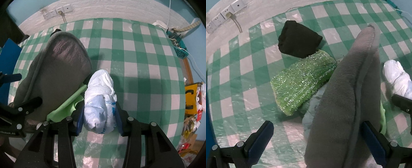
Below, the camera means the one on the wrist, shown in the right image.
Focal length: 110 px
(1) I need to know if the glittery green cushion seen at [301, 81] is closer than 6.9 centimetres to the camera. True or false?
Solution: False.
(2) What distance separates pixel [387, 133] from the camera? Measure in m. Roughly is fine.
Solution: That's 0.13 metres.
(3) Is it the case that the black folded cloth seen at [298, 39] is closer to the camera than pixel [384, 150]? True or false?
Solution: False.
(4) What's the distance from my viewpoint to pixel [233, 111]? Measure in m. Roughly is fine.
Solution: Around 0.15 metres.
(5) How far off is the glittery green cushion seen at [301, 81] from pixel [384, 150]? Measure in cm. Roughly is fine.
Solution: Somewhere around 12 centimetres.
